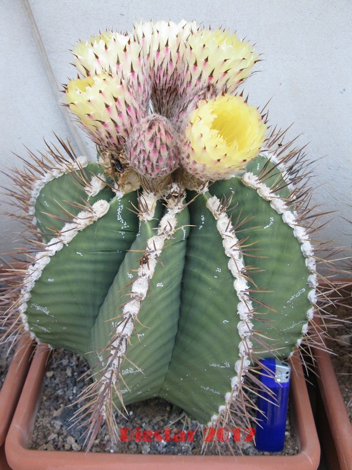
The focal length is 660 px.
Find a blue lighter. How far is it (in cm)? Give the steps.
Position in the image: (273, 405)
Edges: (268, 450), (276, 359)
Size in pixels = √((276 − 268)² + (450 − 359)²) = 91 px
True size ≈ 8.8 cm
Depth = focal length × true size ÷ size in pixels = 660 × 8.8 ÷ 91 = 63.8 cm
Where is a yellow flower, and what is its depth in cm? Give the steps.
Position in the image: (222, 137)
Edges: (195, 175), (246, 104)
Size in pixels = √((246 − 195)² + (175 − 104)²) = 87 px
True size ≈ 6.3 cm
Depth = focal length × true size ÷ size in pixels = 660 × 6.3 ÷ 87 = 47.8 cm
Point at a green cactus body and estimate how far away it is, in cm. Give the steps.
Position in the image: (175, 288)
Edges: (24, 288), (311, 288)
Size in pixels = 311 − 24 = 287 px
True size ≈ 24.0 cm
Depth = focal length × true size ÷ size in pixels = 660 × 24.0 ÷ 287 = 55.2 cm
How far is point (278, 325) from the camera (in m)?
0.588
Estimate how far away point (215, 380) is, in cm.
57.1
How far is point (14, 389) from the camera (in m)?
0.695
